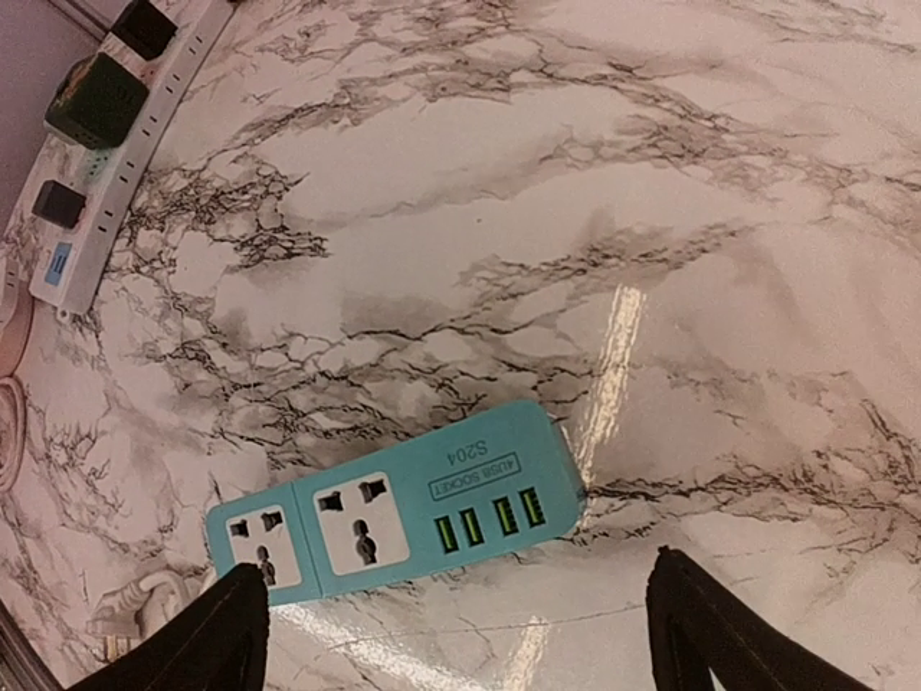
Would a block dropped immediately to the image-left of the teal socket strip at column 484, row 488 crowd the space between the teal socket strip at column 484, row 488 and the white power strip at column 75, row 255? Yes
Suppose a pointer is wrongly resting on the white power strip at column 75, row 255 instead of the teal socket strip at column 484, row 488. To fix it, should it slide left or right in the picture? Right
